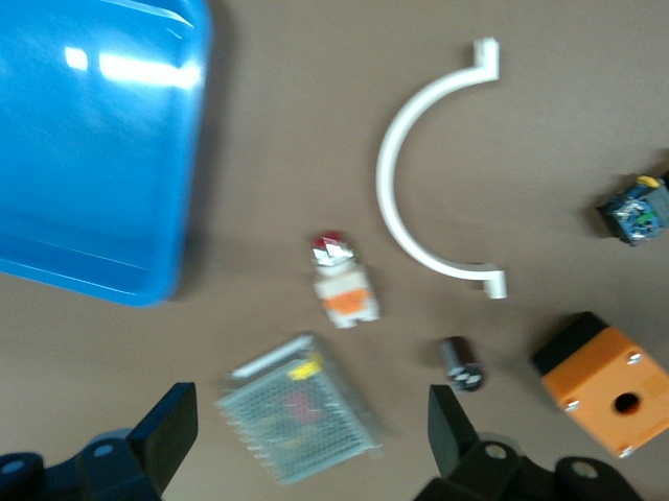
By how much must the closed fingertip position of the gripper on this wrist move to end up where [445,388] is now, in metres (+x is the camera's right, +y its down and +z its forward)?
(0.049, -0.014, -0.019)

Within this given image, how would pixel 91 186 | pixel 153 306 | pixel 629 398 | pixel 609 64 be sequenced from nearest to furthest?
pixel 609 64
pixel 629 398
pixel 91 186
pixel 153 306

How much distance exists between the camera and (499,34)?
295 millimetres

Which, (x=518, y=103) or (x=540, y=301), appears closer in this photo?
(x=518, y=103)

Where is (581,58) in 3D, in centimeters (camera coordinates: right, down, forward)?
(18.0, -14.5, 29.6)

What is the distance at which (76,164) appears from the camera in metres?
0.346

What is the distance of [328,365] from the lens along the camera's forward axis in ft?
1.207

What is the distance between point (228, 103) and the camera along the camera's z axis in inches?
12.68

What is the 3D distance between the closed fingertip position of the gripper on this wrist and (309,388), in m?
0.195

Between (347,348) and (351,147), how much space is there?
181mm

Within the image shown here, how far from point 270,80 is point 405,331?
241 mm

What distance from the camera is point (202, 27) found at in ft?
0.917

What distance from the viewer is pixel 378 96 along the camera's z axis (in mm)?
313

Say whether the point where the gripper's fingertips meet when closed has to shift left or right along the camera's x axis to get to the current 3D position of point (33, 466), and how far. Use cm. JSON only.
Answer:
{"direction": "left", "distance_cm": 6.3}

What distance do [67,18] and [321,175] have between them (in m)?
0.231

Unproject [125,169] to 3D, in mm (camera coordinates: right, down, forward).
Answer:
(-181, -73, 344)

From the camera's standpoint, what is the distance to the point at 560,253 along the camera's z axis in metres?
0.339

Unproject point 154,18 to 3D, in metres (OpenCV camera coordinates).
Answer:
(-0.141, -0.182, 0.308)

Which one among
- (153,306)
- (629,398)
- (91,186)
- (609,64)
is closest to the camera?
(609,64)

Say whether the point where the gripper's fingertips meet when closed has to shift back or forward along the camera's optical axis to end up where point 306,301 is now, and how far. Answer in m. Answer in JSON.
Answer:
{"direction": "forward", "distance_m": 0.203}

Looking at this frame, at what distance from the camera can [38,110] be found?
33.5 cm

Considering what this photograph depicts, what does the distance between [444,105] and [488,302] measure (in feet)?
0.559

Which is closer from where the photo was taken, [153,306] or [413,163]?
[413,163]

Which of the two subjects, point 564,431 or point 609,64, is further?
point 564,431

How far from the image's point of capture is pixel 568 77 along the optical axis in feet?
0.984

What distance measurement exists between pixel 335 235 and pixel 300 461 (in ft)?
0.708

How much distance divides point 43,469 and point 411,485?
39.8cm
